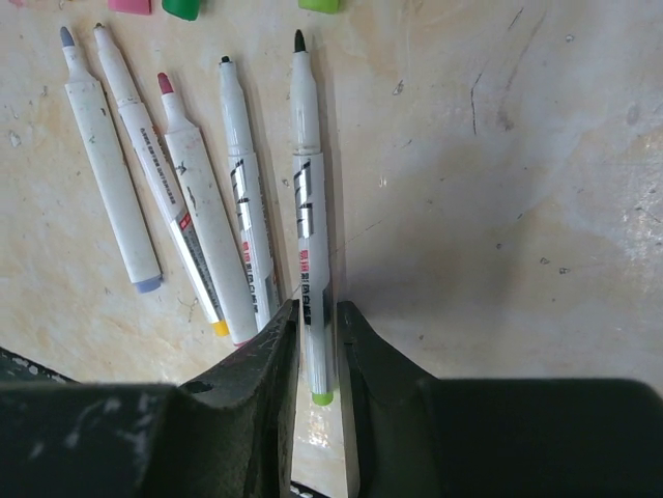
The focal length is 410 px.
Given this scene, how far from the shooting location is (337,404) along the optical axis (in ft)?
0.565

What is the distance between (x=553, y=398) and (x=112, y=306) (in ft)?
0.776

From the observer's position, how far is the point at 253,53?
13.1cm

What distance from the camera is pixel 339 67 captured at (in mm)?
120

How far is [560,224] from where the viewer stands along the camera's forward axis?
0.109m

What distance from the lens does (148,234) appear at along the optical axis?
18.7cm

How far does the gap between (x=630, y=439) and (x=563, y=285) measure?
93 millimetres

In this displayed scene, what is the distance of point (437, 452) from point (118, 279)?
0.209 m

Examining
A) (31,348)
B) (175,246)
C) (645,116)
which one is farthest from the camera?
(31,348)

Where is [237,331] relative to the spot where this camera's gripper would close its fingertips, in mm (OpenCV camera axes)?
(-35, 12, 17)

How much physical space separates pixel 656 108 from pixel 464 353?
8.6cm

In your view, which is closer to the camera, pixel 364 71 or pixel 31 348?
pixel 364 71

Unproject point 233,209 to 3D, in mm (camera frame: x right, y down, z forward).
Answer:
(-38, -17, 158)

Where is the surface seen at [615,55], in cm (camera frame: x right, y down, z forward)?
(6.5, -4.5, 9.1)

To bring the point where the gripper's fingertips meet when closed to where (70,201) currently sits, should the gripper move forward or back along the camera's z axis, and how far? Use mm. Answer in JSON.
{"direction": "forward", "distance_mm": 56}

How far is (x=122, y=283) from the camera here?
0.211 metres

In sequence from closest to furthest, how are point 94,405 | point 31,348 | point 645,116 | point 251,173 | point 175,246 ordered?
point 94,405 → point 645,116 → point 251,173 → point 175,246 → point 31,348

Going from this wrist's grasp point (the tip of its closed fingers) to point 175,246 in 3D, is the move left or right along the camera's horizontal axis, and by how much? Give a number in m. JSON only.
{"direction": "left", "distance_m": 0.066}

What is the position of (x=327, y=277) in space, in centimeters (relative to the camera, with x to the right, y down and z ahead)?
(-0.1, 0.9, 14.3)

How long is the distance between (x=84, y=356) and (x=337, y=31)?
0.253 meters

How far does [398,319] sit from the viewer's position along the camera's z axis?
143 mm

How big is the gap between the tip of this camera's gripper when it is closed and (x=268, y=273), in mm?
24

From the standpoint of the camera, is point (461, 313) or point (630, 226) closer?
point (630, 226)

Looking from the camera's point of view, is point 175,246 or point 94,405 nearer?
point 94,405

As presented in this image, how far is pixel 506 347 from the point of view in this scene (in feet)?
0.423

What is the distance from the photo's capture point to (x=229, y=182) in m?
0.155

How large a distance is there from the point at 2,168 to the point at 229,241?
161 mm
